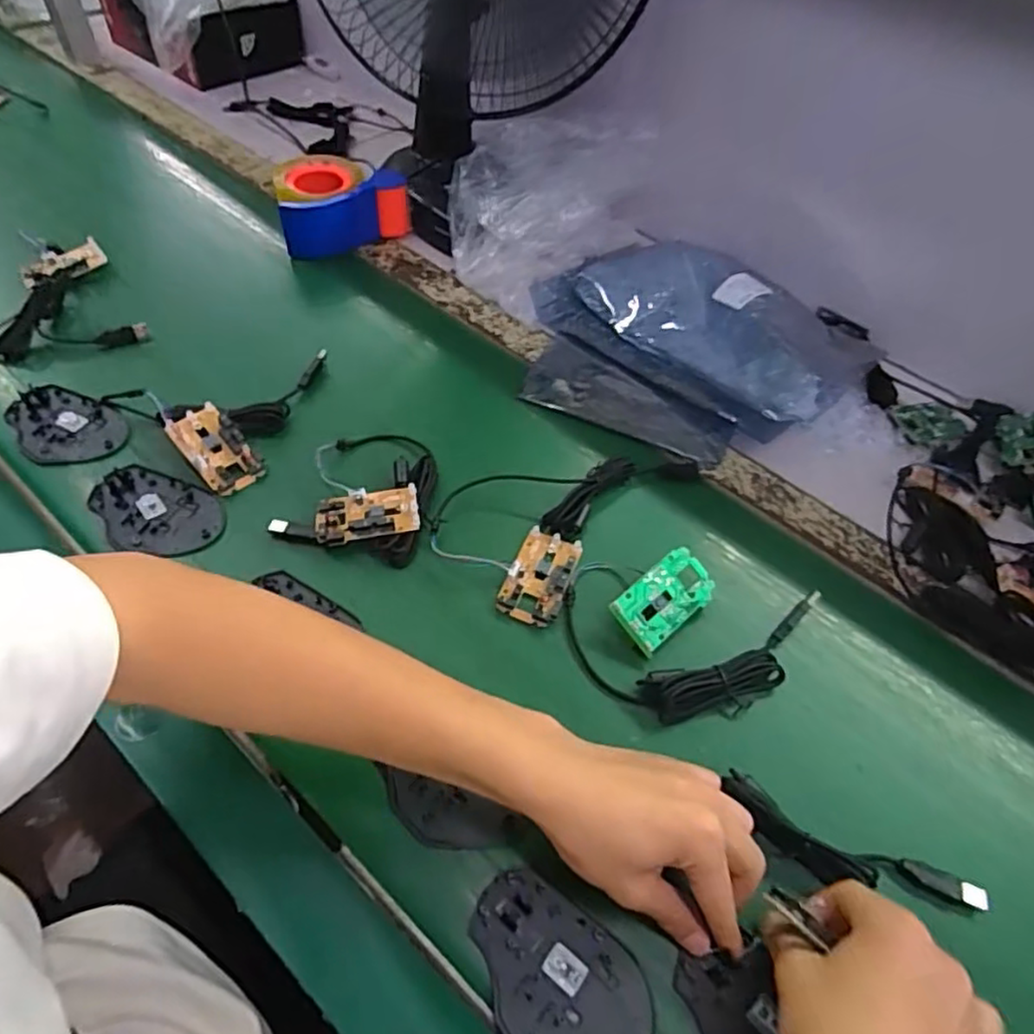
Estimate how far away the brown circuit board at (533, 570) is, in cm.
52.2
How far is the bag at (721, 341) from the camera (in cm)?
67.1
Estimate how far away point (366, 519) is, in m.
0.523
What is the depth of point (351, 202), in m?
0.744
